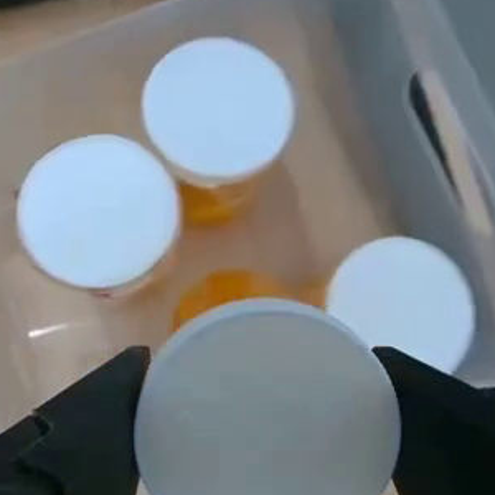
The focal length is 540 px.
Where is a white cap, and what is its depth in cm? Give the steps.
Location: (264, 403)
Endpoints: (134, 427), (400, 427)
Span in pixels = 400 − 134 = 266 px
Real span ≈ 4.3 cm
Depth = focal length × real span / span in pixels = 540 × 4.3 / 266 = 8.7 cm
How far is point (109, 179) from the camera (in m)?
0.15
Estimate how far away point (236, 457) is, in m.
0.09
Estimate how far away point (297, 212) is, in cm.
22.7
